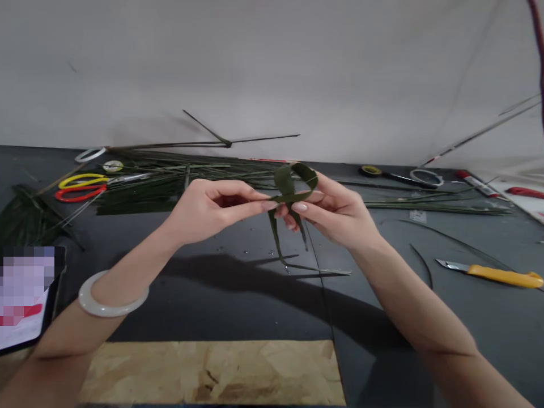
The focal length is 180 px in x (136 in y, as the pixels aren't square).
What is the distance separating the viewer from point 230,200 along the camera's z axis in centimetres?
19.8

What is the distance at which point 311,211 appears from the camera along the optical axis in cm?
17.9

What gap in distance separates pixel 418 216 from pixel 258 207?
0.515 m

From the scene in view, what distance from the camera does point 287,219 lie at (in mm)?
194

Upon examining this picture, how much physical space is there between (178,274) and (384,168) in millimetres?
713

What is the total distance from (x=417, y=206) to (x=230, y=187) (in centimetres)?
56.4

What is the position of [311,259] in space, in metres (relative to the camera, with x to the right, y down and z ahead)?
(0.071, 0.139, 0.364)

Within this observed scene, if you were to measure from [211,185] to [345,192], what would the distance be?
0.126 meters

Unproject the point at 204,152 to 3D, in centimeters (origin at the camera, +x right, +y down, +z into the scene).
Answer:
(-20.2, -20.5, 50.9)

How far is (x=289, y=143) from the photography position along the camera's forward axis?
0.544 m

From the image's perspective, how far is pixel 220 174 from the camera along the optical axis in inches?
18.27

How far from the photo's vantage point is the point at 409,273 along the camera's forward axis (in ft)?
0.752

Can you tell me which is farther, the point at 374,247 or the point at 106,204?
the point at 106,204

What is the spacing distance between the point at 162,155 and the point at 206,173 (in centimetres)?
16.3

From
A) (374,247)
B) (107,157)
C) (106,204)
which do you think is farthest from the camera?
(107,157)

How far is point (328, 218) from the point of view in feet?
0.596

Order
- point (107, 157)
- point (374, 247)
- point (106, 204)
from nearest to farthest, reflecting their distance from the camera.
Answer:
point (374, 247), point (106, 204), point (107, 157)

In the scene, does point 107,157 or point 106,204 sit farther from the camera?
point 107,157

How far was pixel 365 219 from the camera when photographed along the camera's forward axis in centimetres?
19.4

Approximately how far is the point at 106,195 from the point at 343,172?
2.155 ft

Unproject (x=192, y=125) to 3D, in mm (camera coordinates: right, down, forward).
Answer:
(-201, -264, 425)

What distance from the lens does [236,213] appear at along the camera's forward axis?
157 millimetres
